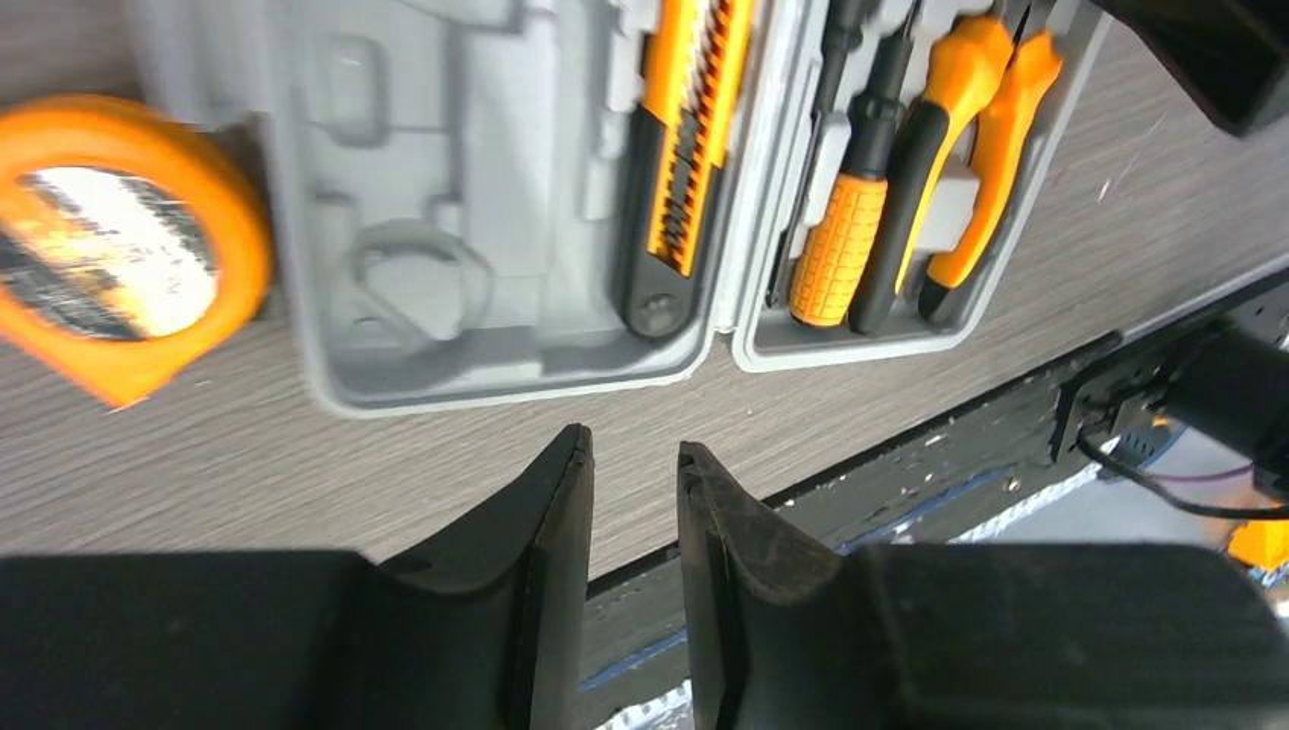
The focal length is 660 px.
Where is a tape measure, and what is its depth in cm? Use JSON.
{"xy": [131, 212], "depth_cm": 13.8}
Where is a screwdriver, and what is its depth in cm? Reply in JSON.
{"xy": [830, 266], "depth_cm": 22.3}
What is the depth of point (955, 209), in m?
0.237
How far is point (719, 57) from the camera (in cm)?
17.3
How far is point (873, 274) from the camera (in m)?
0.232
